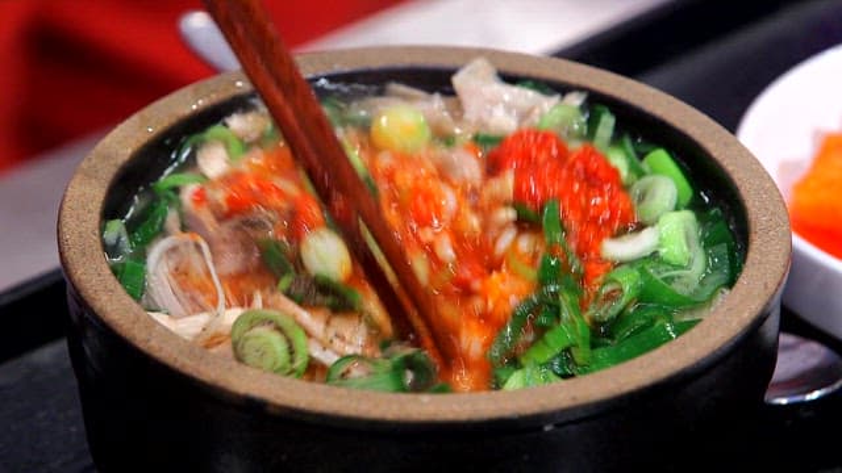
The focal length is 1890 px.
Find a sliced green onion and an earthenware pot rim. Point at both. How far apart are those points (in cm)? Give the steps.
Sliced green onion: at (270, 342), depth ≈ 42.4 cm
Earthenware pot rim: at (432, 409), depth ≈ 39.2 cm
Offset across the image ≈ 3.8 cm
Depth offset = 42.4 − 39.2 = 3.2 cm
Straight-line distance = √(offset across the image² + depth offset²) = √(3.8² + 3.2²) = 5.0 cm
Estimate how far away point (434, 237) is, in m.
0.46
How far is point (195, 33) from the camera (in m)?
0.55
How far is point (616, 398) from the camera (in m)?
0.40
